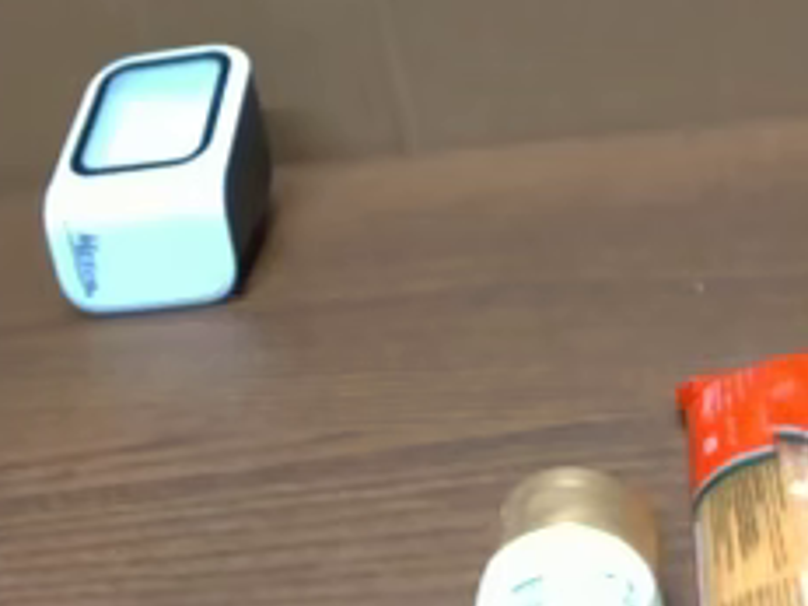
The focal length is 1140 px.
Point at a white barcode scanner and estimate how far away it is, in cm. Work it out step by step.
Position in the image: (159, 187)
Endpoints: (48, 194), (270, 166)
Apparent size = sqrt((270 - 48)**2 + (194 - 166)**2) = 224 px
Physical size ~ 11.0 cm
Distance = focal length * physical size / apparent size = 1140 * 11.0 / 224 = 56.0 cm
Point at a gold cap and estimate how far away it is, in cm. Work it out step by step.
Position in the image: (571, 495)
Endpoints: (507, 496), (654, 527)
Apparent size = sqrt((654 - 507)**2 + (527 - 496)**2) = 150 px
Physical size ~ 4.0 cm
Distance = focal length * physical size / apparent size = 1140 * 4.0 / 150 = 30.4 cm
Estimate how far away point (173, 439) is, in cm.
44.4
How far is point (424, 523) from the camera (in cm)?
37.7
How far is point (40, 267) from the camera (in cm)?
61.1
